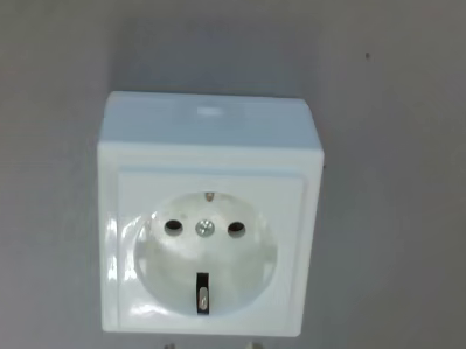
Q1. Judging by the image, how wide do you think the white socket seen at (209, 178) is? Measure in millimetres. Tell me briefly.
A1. Width-wise, the white socket seen at (209, 178) comes in at 59 millimetres.

